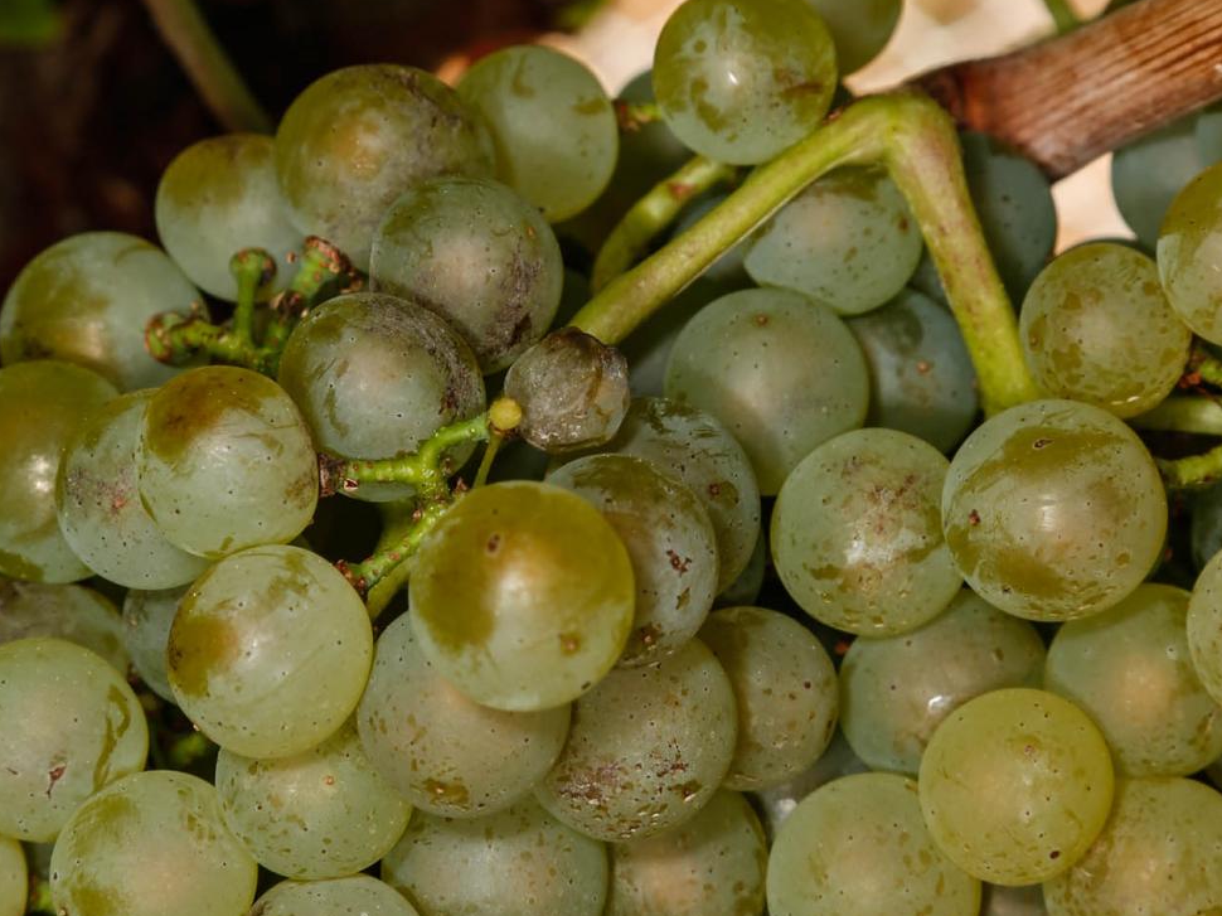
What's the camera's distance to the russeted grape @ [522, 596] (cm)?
16.9 cm
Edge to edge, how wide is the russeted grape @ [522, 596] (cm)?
1.3 cm
